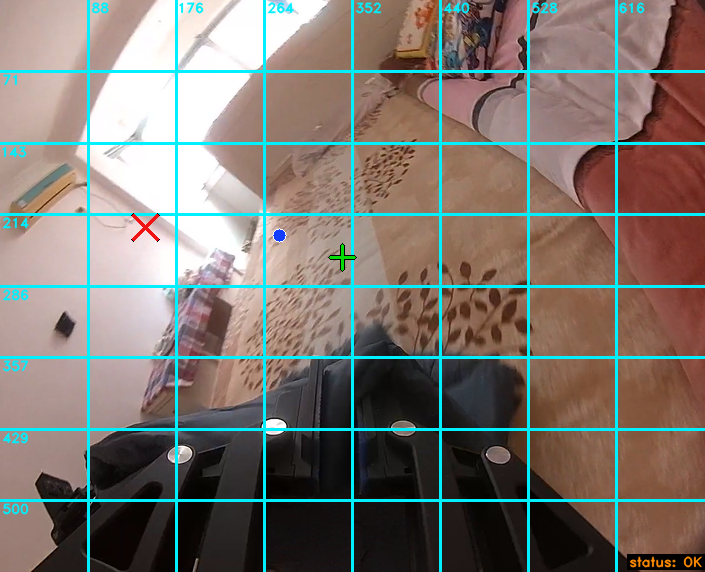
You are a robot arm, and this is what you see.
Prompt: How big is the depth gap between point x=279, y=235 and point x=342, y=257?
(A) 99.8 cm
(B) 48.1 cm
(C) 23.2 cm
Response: (B) 48.1 cm

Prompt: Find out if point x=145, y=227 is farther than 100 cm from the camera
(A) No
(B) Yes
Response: (B) Yes

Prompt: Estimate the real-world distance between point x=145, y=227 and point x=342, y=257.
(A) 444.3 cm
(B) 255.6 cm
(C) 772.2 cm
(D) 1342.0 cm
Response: (B) 255.6 cm

